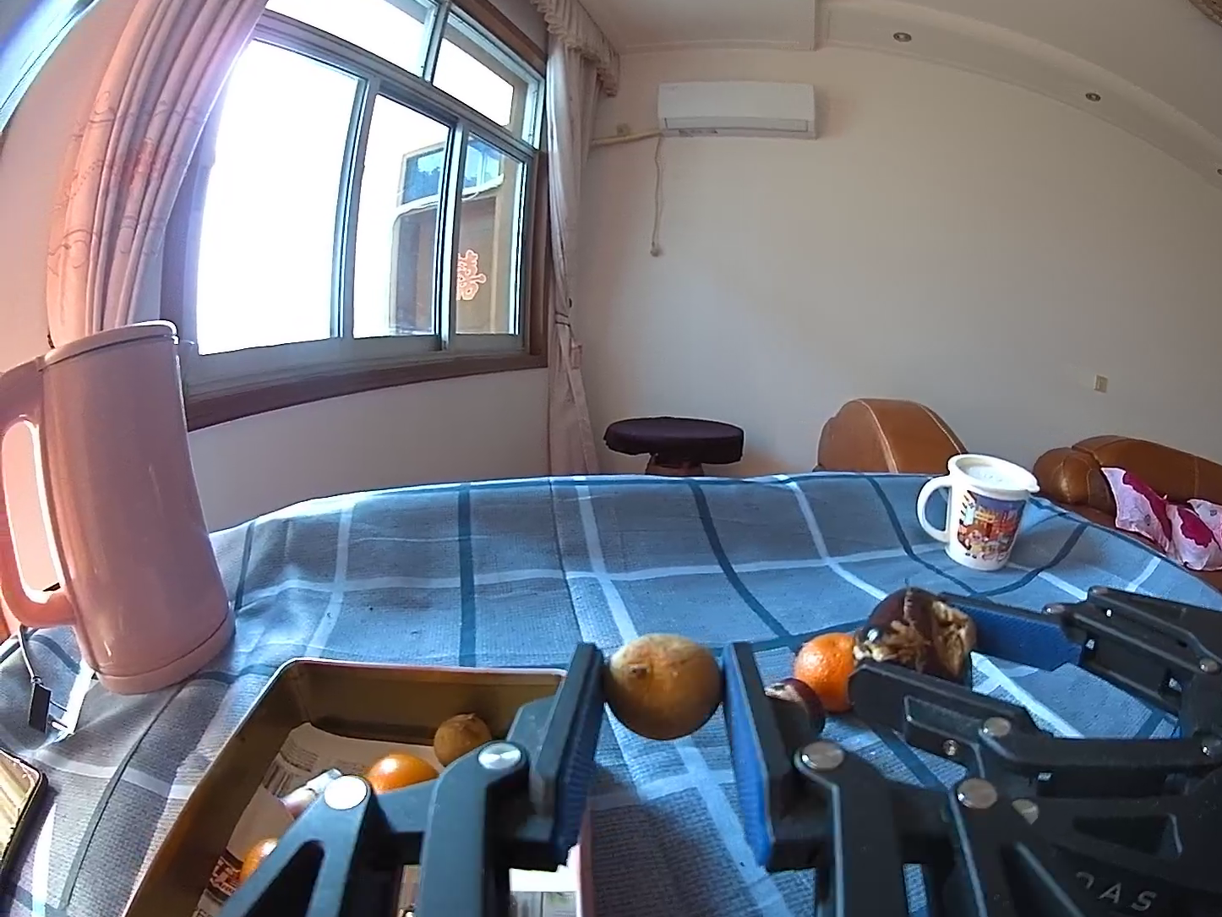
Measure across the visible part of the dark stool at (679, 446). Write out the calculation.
Actual span ≈ 58.4 cm
Endpoints: (604, 442), (742, 450)
Span in the image = √((742 − 604)² + (450 − 442)²) = 138 px
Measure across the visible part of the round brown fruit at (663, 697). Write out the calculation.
Actual span ≈ 2.4 cm
Endpoints: (663, 634), (663, 739)
Span in the image = 739 − 634 = 105 px
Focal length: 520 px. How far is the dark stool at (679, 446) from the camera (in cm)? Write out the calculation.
Depth = focal length × actual span / span in the image = 520 × 58.4 / 138 = 220.1 cm
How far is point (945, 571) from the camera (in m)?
0.45
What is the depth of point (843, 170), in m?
2.00
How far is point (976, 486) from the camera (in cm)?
42.7
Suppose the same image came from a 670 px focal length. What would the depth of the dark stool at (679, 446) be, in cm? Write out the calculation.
Depth = focal length × actual span / span in the image = 670 × 58.4 / 138 = 283.5 cm
